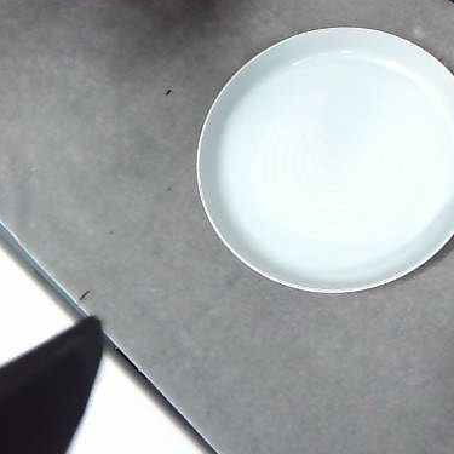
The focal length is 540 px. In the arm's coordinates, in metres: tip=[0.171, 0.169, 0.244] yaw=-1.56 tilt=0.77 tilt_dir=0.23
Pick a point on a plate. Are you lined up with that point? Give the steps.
Plate: at (339, 147)
Going straight down, the gripper lands at: (374, 383)
Gap right in the image ~ -0.016 m
Gap up in the image ~ 0.152 m
Image right, in the arm's axes = (cos(yaw), sin(yaw)) = (cos(-1.56), sin(-1.56)) = (0.011, -1.000)
Image up, in the arm's axes = (-sin(yaw), cos(yaw)) = (1.000, 0.011)
Move = gap right * image right + gap up * image up = -0.016 * (0.011, -1.000) + 0.152 * (1.000, 0.011) = (0.152, 0.018) m
Target = tip + move = (0.171, 0.169) + (0.152, 0.018) = (0.323, 0.187) m
Length of the move = sqrt(0.152**2 + 0.018**2) = 0.153 m
Lined up (within 0.02 m)? 0.153 >= 0.02, so no
